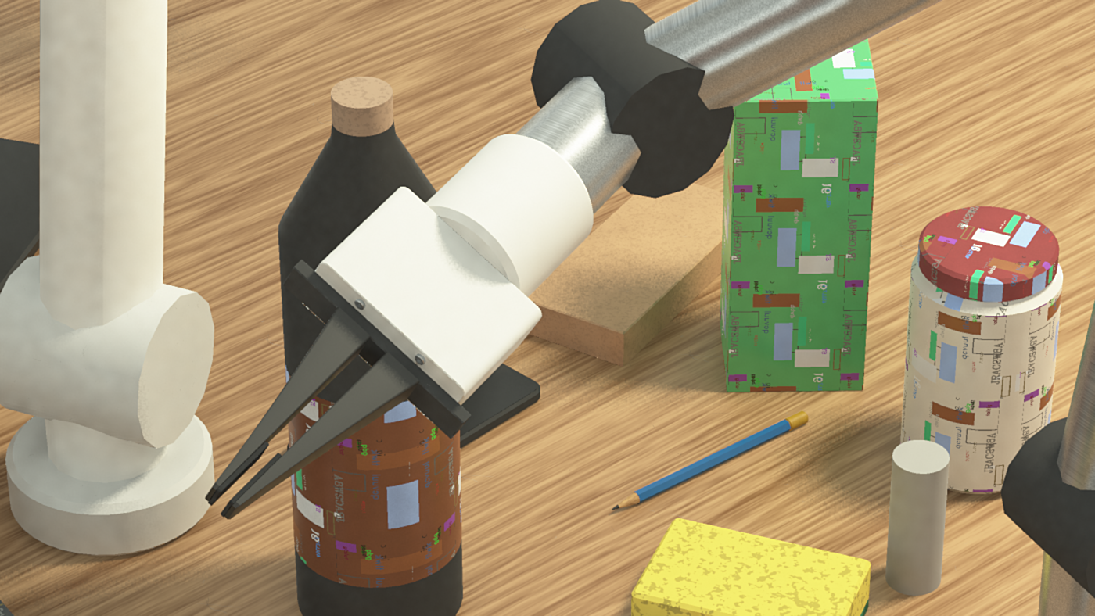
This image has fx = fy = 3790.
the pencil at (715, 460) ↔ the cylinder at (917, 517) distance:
0.16 meters
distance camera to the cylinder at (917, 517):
1.98 meters
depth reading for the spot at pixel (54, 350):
1.99 meters
